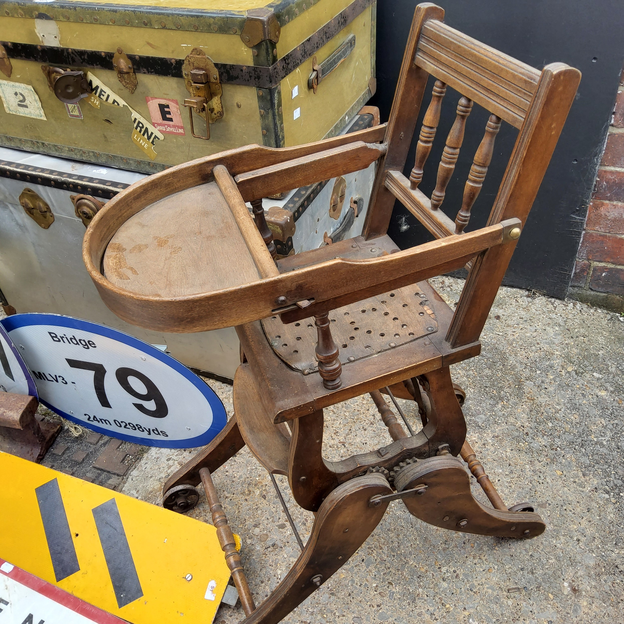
Roughly how much farther back than the curved wooden tray rail near <270, 282> is the trunk brass latch near <202, 90> (cm)? Format: JSON -> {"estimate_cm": 33.7}
Roughly how much farther back than the spot at pixel <551, 526> is the spot at pixel <555, 328> (cm)? Format: JSON -> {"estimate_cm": 37.3}
please estimate depth for the turned wooden spindle near <228, 542>
(in cm) Format: JSON -> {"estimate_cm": 119.9}
Checking: how far is the curved wooden tray rail near <270, 282> from the spot at pixel <272, 327> (cm)? Format: JSON -> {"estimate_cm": 25.3}
quick q: the spot at pixel <199, 388> under 68 cm from the cam? Format: JSON -> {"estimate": false}
From the camera, how far is the spot at pixel <272, 327> (cm)? Format: JSON -> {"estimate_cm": 110.4}
Could you work out the distance between the spot at pixel <555, 328> and the turned wooden spindle near <228, 542> (cm)? Format: JSON -> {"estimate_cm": 83.7}
